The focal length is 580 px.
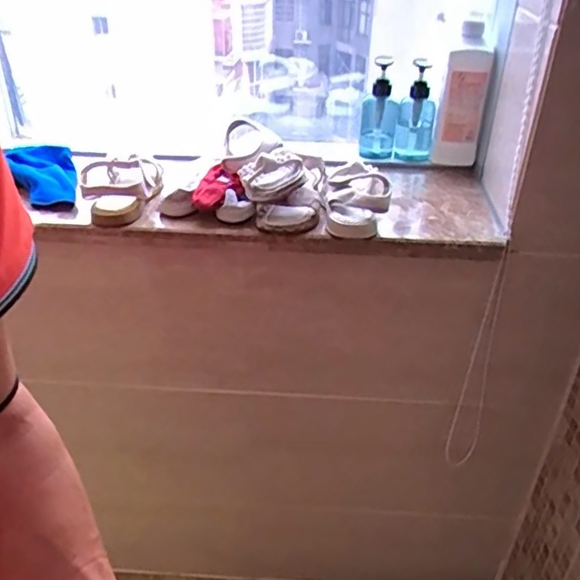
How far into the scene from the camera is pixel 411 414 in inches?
36.86

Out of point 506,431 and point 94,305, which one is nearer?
point 94,305

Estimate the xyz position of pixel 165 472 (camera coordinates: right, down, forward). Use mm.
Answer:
(-224, 329, 1053)

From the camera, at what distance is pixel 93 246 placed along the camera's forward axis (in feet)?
2.597

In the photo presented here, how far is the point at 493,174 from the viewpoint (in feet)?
2.704

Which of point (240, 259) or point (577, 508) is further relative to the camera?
point (577, 508)

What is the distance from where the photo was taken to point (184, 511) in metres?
1.099

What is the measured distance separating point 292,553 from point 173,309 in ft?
1.962

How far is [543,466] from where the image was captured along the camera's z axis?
3.156ft

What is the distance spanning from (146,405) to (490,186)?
2.041 feet

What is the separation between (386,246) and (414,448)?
1.365ft

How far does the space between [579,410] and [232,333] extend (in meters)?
0.523

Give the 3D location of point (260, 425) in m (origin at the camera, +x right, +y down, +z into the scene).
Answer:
(-0.051, 0.229, 0.986)

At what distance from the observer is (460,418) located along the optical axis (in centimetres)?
92.7

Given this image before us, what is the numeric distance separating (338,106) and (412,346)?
18.81 inches

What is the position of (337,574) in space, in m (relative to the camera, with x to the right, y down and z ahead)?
(0.094, 0.571, 1.168)

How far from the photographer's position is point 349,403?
37.00 inches

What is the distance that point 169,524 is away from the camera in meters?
1.113

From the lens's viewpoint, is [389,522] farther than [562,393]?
Yes

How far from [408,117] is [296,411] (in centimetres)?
49.1

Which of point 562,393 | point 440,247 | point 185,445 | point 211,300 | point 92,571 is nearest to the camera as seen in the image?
point 92,571

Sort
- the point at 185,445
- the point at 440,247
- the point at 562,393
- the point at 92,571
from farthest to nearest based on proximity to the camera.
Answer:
1. the point at 185,445
2. the point at 562,393
3. the point at 440,247
4. the point at 92,571

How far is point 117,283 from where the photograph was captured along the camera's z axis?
822 mm
